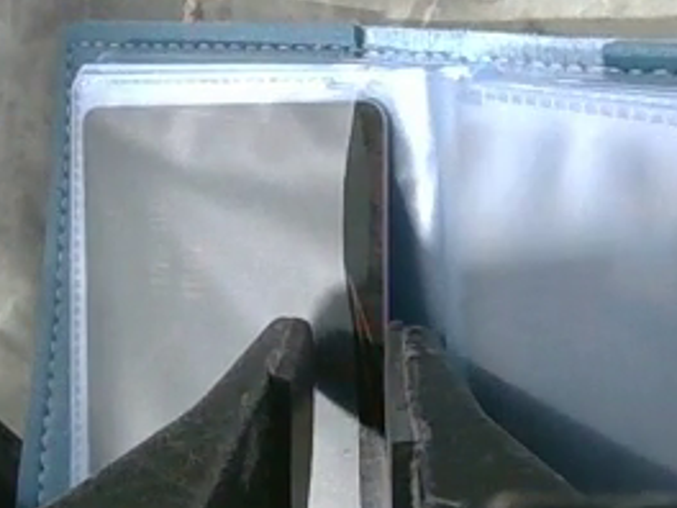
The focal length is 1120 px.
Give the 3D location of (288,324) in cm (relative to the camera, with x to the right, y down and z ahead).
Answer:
(-0.6, 0.9, 14.7)

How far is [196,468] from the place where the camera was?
0.325 ft

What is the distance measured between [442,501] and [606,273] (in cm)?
4.1

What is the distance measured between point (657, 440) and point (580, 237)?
0.023 m

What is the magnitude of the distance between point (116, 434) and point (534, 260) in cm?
7.3

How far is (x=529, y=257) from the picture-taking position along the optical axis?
0.415 ft

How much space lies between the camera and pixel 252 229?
0.151 m

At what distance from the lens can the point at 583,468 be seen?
125 millimetres

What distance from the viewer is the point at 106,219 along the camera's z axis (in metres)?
0.165

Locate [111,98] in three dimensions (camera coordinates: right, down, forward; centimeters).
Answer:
(-3.3, -2.3, 16.3)

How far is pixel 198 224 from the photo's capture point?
0.156 meters

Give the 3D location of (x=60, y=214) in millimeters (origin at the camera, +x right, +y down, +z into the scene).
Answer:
(-42, -6, 171)

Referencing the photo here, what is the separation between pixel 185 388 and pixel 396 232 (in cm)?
4.1

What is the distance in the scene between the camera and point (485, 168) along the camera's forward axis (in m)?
0.129

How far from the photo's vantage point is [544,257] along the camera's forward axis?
0.409ft

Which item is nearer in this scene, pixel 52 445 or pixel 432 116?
pixel 432 116

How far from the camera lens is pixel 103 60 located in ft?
0.543

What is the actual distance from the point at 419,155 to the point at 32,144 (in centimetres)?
12.9

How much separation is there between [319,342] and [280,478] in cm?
3.0
